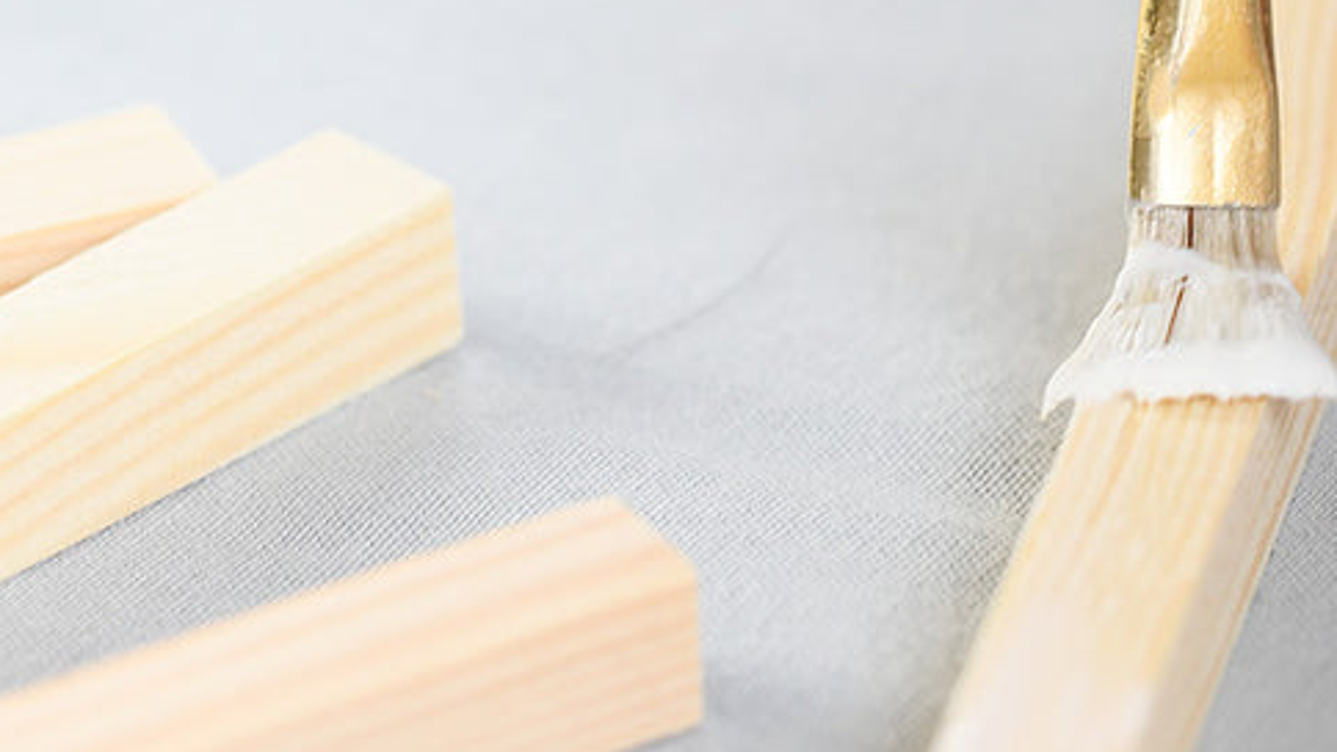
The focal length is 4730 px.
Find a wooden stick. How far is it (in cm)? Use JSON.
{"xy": [1214, 465], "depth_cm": 23.2}
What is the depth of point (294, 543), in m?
0.240
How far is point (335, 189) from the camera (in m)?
0.256
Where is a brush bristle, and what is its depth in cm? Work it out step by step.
Position in the image: (1200, 319)
Endpoints: (1048, 388), (1296, 297)
Apparent size = √((1296 - 1048)² + (388 - 297)²) = 264 px
True size ≈ 1.3 cm
Distance = focal length × true size / apparent size = 4730 × 1.3 / 264 = 23.3 cm
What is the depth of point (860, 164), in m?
0.278
